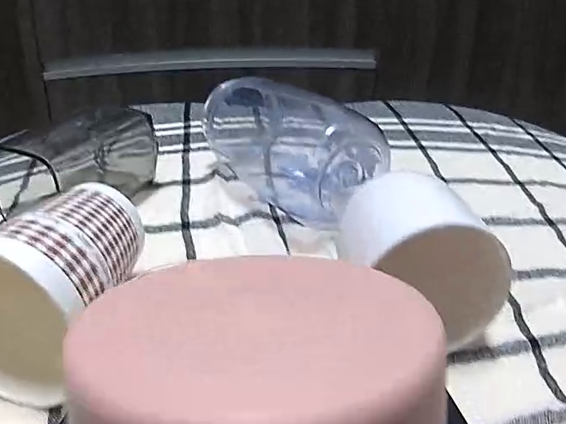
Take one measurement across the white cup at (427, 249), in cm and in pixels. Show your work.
Actual span: about 8.4 cm
Opposite edges: (353, 188), (500, 310)
Span in pixels = sqrt((500 - 353)^2 + (310 - 188)^2) = 191 px
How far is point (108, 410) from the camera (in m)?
0.064
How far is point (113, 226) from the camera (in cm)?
22.4
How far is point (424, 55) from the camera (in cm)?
86.2
